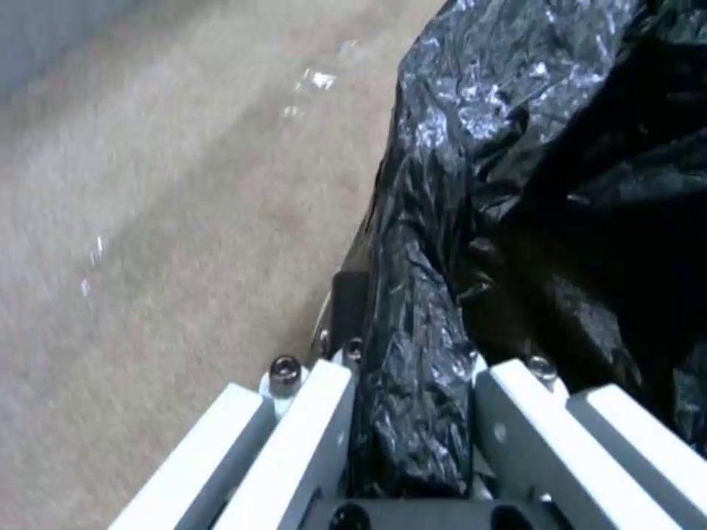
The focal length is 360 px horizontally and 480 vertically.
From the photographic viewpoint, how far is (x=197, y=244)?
0.370m

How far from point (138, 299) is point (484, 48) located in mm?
331

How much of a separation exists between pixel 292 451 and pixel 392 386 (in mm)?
30

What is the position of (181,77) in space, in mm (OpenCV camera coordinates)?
(-205, -168, 425)

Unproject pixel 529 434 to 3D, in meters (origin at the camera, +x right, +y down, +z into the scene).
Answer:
(0.036, 0.026, 0.073)

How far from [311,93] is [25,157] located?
1.026ft

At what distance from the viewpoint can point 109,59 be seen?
1.295 ft

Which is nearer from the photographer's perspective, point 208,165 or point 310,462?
point 310,462

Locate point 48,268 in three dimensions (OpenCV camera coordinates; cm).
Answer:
(-27.0, 0.2, 31.4)

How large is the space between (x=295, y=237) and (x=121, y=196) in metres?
0.177

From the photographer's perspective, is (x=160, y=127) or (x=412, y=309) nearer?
(x=412, y=309)

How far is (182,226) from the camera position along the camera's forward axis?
0.370 m

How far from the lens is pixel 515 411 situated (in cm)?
7.6

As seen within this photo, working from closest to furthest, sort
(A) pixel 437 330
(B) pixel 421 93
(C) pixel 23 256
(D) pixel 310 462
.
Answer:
(D) pixel 310 462 → (A) pixel 437 330 → (B) pixel 421 93 → (C) pixel 23 256

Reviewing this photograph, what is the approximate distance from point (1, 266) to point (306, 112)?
0.332 metres

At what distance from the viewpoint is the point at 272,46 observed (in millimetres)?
492

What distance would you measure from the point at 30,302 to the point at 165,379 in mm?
120

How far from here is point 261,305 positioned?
1.230 feet

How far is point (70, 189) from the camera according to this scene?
1.118 ft

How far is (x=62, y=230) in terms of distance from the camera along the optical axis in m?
0.327

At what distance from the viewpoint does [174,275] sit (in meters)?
0.352

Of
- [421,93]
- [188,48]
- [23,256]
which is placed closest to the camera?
[421,93]

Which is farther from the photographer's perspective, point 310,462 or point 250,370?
point 250,370
